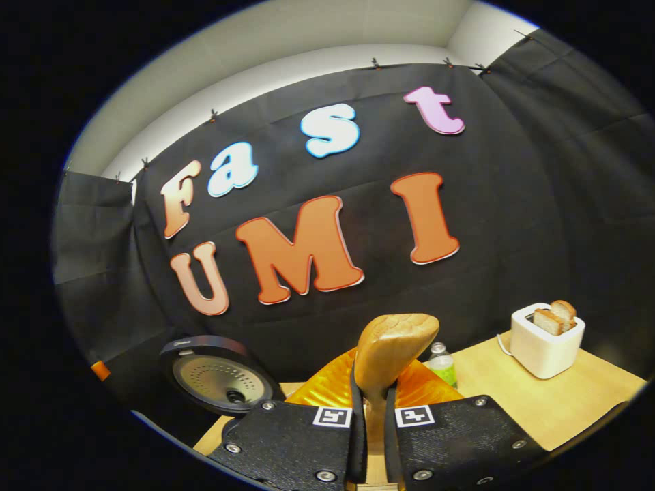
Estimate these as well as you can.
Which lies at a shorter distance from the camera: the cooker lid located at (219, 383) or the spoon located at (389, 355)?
The nearer one is the spoon.
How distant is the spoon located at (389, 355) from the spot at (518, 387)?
It comes to 56.2 centimeters.
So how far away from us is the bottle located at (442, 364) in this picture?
Approximately 36.0 centimeters.
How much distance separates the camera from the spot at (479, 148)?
Maybe 53.9 centimeters.
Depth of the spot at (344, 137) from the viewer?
Maybe 63.6 centimeters.
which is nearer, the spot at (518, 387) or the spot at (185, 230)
the spot at (518, 387)
